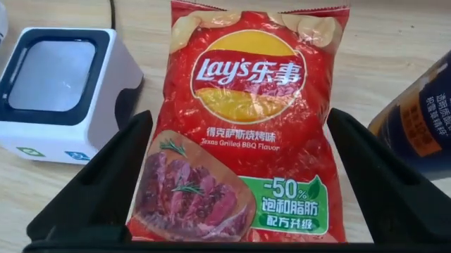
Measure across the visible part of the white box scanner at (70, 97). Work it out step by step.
Physical size ~ 12.1 cm
Edge pixels: (69, 162), (72, 28)
Apparent size = sqrt((72 - 69)**2 + (162 - 28)**2) = 134 px
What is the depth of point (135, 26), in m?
0.305
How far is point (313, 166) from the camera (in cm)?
15.2
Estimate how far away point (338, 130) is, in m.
0.110
